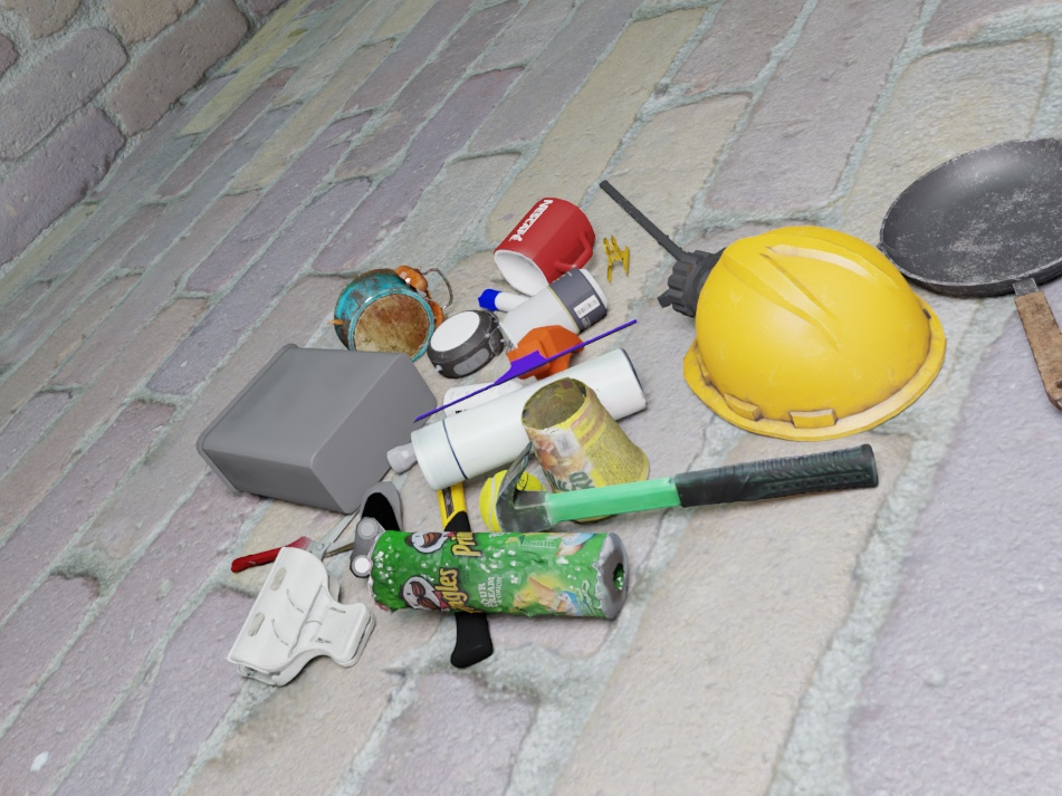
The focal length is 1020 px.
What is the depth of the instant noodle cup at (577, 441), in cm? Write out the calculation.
Opposite edges: (553, 381), (606, 486)
Physical size parallel to the image plane ≈ 10.8 cm
Apparent size = √((606 - 553)² + (486 - 381)²) = 118 px
Distance = focal length × physical size / apparent size = 1020 × 10.8 / 118 = 93.4 cm
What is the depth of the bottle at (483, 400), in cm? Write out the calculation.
Opposite edges: (443, 411), (523, 384)
Physical size parallel to the image plane ≈ 9.2 cm
Apparent size = √((523 - 443)² + (411 - 384)²) = 84 px
Distance = focal length × physical size / apparent size = 1020 × 9.2 / 84 = 111.7 cm
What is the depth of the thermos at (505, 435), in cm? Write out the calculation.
Opposite edges: (416, 464), (638, 376)
Physical size parallel to the image plane ≈ 23.7 cm
Apparent size = √((638 - 416)² + (464 - 376)²) = 239 px
Distance = focal length × physical size / apparent size = 1020 × 23.7 / 239 = 101.1 cm
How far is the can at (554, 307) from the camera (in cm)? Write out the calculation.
Opposite edges: (510, 345), (600, 285)
Physical size parallel to the image plane ≈ 12.2 cm
Apparent size = √((600 - 510)² + (345 - 285)²) = 108 px
Distance = focal length × physical size / apparent size = 1020 × 12.2 / 108 = 115.2 cm
